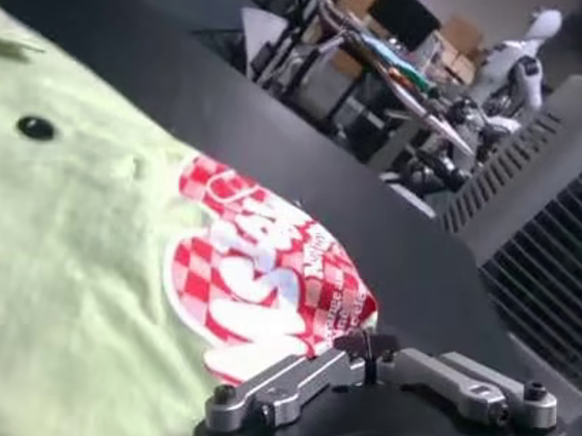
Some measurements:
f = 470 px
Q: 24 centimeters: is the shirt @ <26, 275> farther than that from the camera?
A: no
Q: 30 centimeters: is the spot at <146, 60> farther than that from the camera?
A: yes
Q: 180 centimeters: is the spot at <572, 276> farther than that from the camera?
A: no
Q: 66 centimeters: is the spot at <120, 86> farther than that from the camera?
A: no
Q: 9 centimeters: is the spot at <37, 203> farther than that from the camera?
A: yes
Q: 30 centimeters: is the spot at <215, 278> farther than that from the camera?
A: no
